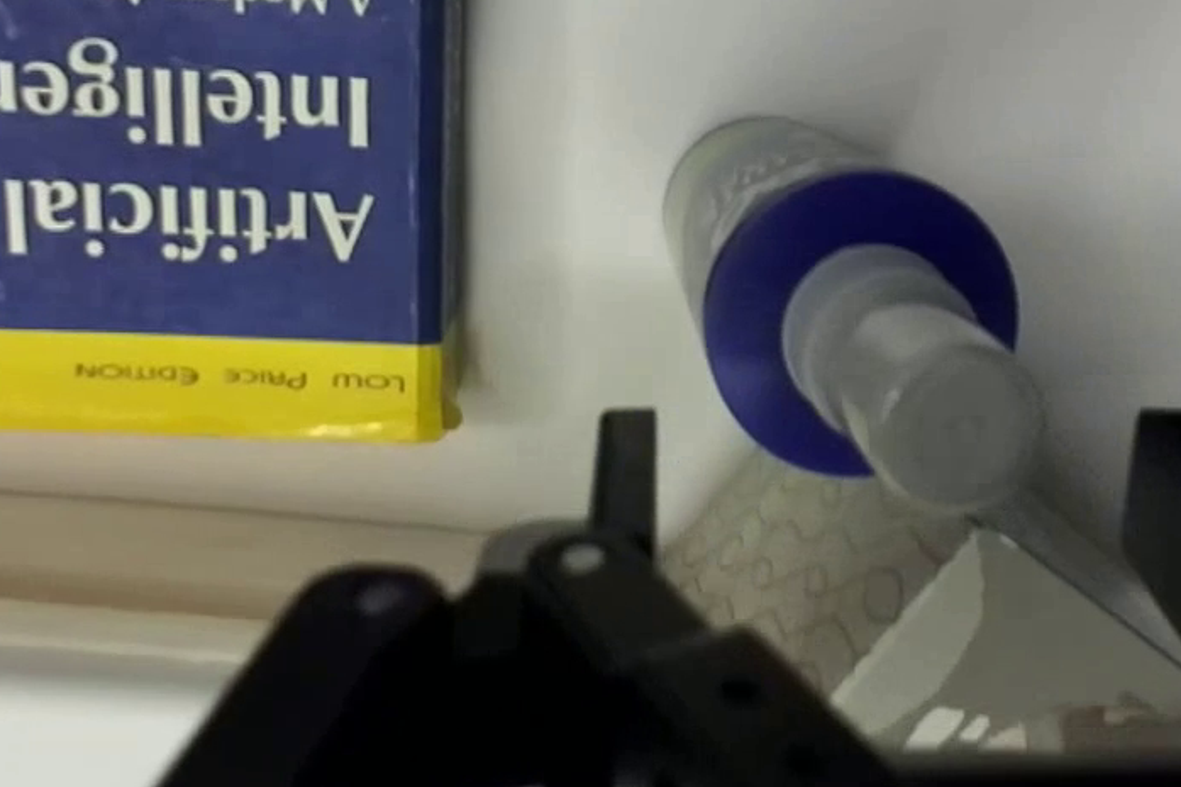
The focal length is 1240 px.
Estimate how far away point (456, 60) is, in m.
0.29
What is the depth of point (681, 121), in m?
0.32
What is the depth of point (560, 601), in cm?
11.6
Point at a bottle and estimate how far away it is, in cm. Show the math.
Pixel: (844, 272)
Endpoints: (711, 364), (1006, 265)
Size in pixels = √((1006 − 711)² + (364 − 265)²) = 311 px
Real size ≈ 4.8 cm
Depth = focal length × real size ÷ size in pixels = 1240 × 4.8 ÷ 311 = 19.1 cm
